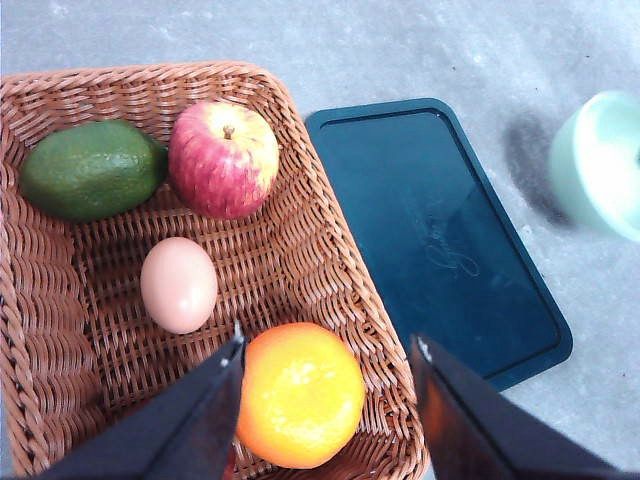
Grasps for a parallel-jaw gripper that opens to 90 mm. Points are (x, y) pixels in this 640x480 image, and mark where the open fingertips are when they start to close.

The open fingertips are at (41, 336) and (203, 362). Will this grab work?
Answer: No

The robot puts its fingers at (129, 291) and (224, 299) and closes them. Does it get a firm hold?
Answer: Yes

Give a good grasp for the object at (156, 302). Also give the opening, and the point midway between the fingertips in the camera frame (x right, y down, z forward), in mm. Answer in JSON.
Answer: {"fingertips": [[122, 287], [231, 295]], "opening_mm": 66, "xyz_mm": [-98, 33, 290]}

